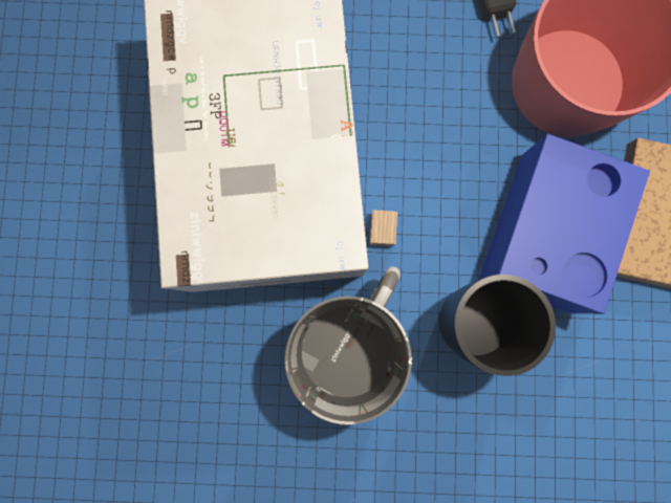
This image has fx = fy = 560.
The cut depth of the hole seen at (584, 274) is 0.5 cm.
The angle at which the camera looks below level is 84°.
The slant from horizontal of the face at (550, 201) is 0°.
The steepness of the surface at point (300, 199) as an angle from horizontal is 0°.
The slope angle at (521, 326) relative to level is 86°.
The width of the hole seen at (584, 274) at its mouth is 3.1 cm.
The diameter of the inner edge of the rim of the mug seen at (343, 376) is 7.8 cm.
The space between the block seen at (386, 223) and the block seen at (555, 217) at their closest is 7.0 cm.
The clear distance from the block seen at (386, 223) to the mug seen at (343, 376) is 2.4 cm.
